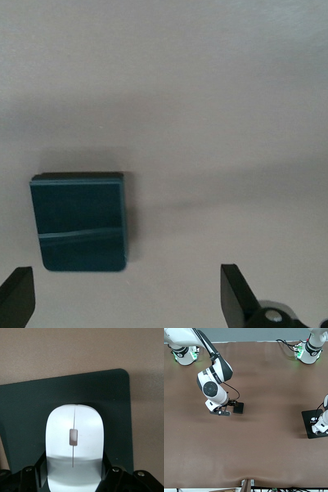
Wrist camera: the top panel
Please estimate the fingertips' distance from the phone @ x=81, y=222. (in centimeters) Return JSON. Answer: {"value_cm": 8.8}
